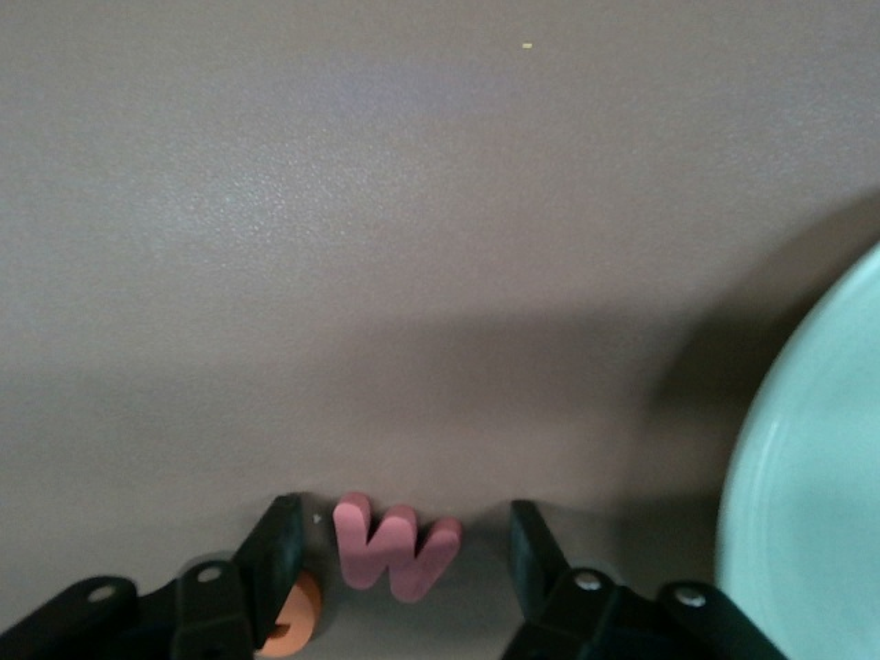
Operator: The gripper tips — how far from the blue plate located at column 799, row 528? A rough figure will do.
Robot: 11 cm
